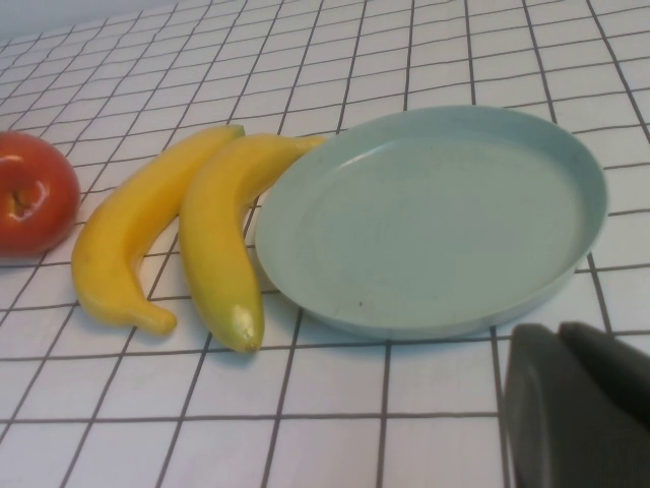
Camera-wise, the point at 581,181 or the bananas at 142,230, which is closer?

The point at 581,181 is closer.

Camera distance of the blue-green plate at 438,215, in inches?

13.0 inches from the camera.

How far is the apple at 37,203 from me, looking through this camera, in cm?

The depth is 38.5 centimetres.

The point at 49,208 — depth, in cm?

It's 39.1 centimetres away.

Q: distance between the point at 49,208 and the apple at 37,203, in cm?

It comes to 0.8 centimetres.

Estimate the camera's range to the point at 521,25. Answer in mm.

483 millimetres from the camera.

